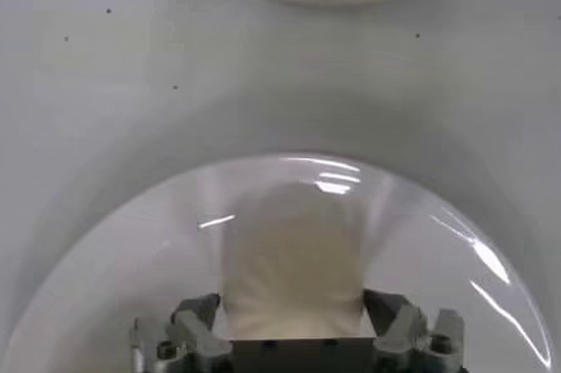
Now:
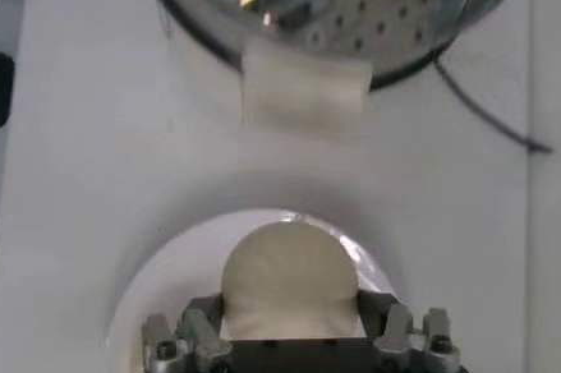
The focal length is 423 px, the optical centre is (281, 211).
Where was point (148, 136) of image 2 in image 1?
[70, 31]
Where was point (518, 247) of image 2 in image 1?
out of view
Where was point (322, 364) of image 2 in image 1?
on the gripper
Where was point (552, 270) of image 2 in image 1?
out of view
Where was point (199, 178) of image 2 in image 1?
[164, 103]
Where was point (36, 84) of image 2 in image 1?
out of view
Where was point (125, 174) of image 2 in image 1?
[32, 101]
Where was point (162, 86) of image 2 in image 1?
out of view
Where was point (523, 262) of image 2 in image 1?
out of view
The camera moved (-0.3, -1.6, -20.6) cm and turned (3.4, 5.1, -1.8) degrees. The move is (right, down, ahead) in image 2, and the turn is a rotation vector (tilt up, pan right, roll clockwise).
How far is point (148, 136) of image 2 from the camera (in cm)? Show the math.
Same point in image 1: (70, 31)
Lens distortion: small
Without the rotation = (70, 31) rotated by (-3.4, -5.1, 1.8) degrees = (32, 45)
Shift in x = 32 - 148 = -116 px
Pixels from centre = 32 - 281 = -249 px
Depth = (focal length × move right - pixels from centre × move ahead) / shift = (423 × (-0.3) - (-249) × (-20.6)) / (-116) = (-126.9 - 5129.4) / (-116) = -5256.3 / (-116) = 45.3 cm
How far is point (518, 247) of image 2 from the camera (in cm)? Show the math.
Same point in image 1: out of view, so can't triangulate
Depth ≈ 50.7 cm
